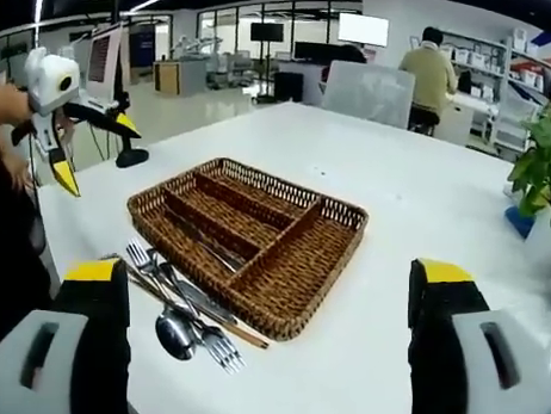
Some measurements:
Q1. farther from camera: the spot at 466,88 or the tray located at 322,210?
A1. The spot at 466,88.

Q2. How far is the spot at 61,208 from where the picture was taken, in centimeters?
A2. 41.9 centimeters.

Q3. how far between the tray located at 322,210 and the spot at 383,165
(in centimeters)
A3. 32.4 centimeters.

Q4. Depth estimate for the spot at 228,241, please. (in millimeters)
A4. 385 millimeters.

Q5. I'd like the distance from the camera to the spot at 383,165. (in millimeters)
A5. 668 millimeters.

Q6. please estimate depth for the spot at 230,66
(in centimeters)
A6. 499.4 centimeters.

